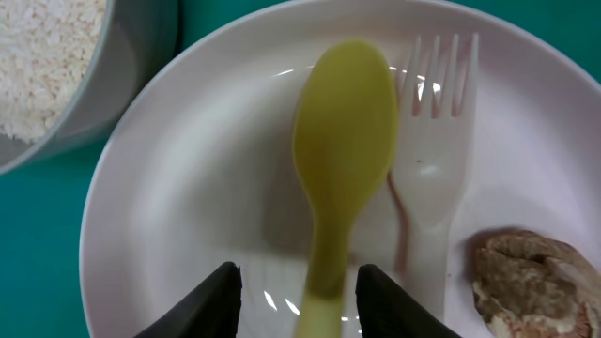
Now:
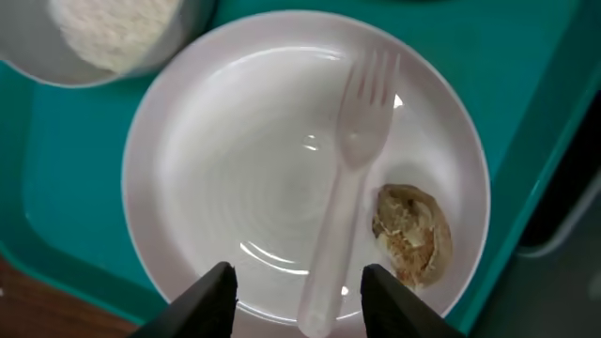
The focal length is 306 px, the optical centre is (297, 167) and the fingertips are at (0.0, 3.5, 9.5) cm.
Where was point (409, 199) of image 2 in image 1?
[537, 256]
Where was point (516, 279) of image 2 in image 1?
out of view
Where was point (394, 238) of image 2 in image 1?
[521, 321]
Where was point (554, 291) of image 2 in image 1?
out of view
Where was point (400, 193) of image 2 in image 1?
[517, 249]
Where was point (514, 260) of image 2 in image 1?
out of view
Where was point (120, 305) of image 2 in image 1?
out of view
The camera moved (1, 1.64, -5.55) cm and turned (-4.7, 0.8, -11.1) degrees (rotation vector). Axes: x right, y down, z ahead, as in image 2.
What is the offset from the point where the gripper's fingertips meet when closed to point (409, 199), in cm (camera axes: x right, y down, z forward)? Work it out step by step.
Match in image 1: (537, 256)
Lens distortion: small
With the camera's turn undone = (537, 256) rotated by (4.7, -0.8, 11.1) degrees = (506, 271)
Parallax in x = 506 - 409 = 97 px
Pixels from centre = 506 - 297 = 209 px
Depth = (focal length * move right - pixels from centre * move ahead) / parallax = (306 * 1 - 209 * (-5.55)) / 97 = (306 - (-1159.95)) / 97 = 1465.95 / 97 = 15.1 cm
Right of the camera = (x - centre x) * depth / focal length = (409 - 297) * 15.1 / 306 = 5.5 cm
Down from the camera = (y - centre y) * depth / focal length = (199 - 167) * 15.1 / 306 = 1.6 cm
Offset = (right, down, depth) - fingertips = (5.5, 1.6, 15.1) - (0.0, 3.5, 9.5) = (5.5, -1.9, 5.6) cm
Between the fingers? no
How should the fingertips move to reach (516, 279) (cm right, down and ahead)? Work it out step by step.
Match in image 1: out of view, so can't triangulate
Depth: about 14.0 cm
Right of the camera: about 10.2 cm
Down from the camera: about 5.2 cm
Offset = (right, down, depth) - fingertips = (10.2, 5.2, 14.0) - (0.0, 3.5, 9.5) = (10.2, 1.7, 4.5) cm
Between the fingers? no
